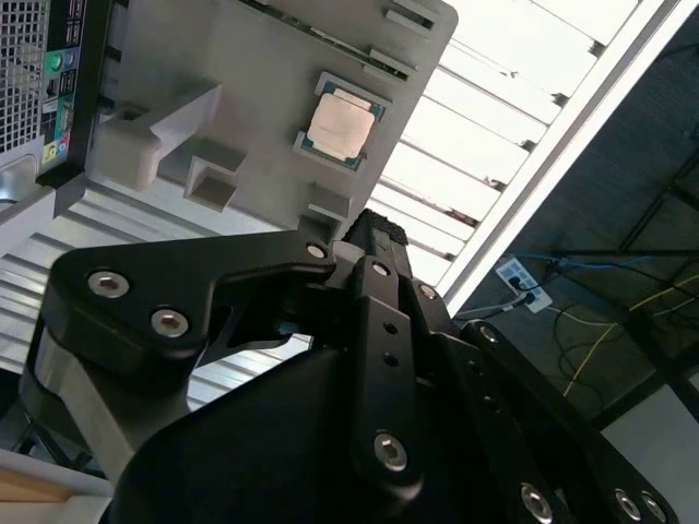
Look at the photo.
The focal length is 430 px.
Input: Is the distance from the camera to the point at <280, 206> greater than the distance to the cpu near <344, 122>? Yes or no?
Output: Yes
